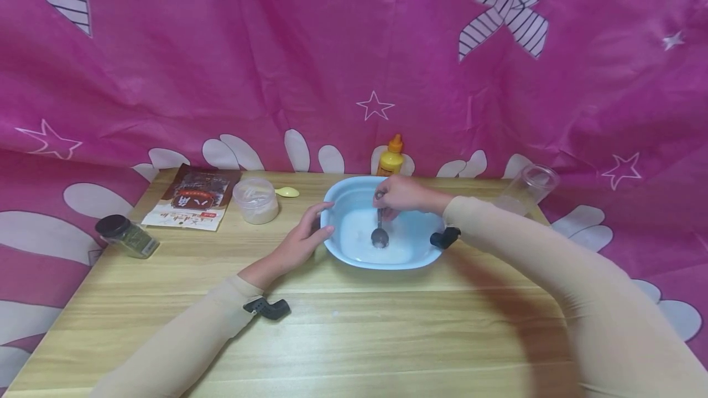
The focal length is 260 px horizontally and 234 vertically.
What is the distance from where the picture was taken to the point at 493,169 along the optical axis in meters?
0.726

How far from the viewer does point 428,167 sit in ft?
2.334

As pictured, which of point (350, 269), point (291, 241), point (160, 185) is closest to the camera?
point (291, 241)

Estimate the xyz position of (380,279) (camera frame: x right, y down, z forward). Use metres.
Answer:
(0.040, 0.184, 0.530)

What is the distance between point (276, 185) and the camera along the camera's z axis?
66.4 cm

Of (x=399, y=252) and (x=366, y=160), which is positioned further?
(x=366, y=160)

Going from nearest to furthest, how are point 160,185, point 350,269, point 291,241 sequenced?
point 291,241
point 350,269
point 160,185

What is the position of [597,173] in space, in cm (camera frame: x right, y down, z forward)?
(48.1, -5.7, 52.3)

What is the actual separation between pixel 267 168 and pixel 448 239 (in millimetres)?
500

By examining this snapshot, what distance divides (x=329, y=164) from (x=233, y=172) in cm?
25.0

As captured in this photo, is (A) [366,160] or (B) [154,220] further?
(A) [366,160]

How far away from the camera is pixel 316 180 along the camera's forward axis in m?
0.675

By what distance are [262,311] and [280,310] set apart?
1.14 inches

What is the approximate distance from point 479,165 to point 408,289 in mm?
412

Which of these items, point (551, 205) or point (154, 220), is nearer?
point (154, 220)

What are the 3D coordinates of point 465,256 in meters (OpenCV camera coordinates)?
(0.233, 0.144, 0.575)

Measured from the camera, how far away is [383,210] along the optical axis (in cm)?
55.1

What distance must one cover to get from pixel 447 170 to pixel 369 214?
289mm

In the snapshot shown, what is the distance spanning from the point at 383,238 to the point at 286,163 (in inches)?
12.94

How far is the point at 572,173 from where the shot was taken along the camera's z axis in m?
0.608

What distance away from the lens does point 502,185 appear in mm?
748

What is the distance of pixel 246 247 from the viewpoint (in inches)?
21.43

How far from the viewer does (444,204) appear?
1.467 feet
